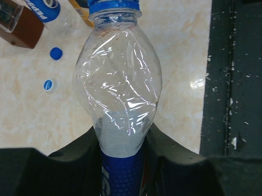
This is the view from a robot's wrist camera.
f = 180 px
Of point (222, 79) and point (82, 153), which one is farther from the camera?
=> point (222, 79)
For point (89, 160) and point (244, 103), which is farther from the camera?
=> point (244, 103)
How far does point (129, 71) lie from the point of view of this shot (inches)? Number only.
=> 4
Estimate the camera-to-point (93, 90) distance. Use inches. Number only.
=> 4
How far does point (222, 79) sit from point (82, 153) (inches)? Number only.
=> 12
